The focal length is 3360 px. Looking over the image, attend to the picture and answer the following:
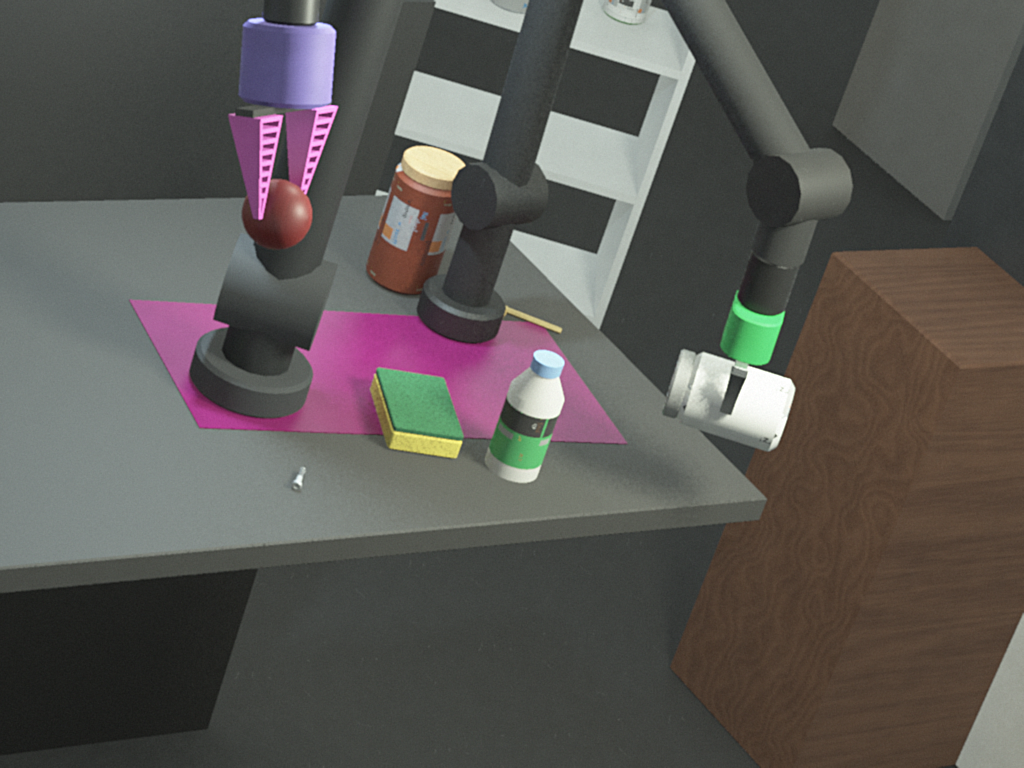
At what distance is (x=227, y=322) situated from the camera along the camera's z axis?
10.392 feet

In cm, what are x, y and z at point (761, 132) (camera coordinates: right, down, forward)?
(23.1, -23.3, 310.7)

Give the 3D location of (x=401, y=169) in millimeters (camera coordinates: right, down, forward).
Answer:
(-114, -220, 3453)

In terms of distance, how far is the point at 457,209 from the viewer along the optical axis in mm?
3397

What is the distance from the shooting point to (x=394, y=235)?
3.462 m

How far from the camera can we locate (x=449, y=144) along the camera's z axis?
4957 mm

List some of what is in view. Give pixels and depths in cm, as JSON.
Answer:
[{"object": "ball", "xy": [279, 216], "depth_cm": 268.5}, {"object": "jar", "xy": [707, 396], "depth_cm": 318.2}]

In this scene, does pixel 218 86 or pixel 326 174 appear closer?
pixel 326 174

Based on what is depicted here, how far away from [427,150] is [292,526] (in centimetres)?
57.6

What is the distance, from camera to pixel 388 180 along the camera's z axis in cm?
580.3

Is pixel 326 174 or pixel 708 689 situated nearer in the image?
pixel 326 174

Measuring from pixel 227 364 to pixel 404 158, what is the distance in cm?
36.9

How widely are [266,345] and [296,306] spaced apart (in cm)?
5.7

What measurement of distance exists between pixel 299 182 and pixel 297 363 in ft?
1.697

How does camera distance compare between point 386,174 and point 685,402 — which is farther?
point 386,174

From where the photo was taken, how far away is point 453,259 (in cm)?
343.2

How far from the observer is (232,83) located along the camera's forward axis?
3701 millimetres

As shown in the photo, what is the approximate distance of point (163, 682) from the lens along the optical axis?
4185 mm
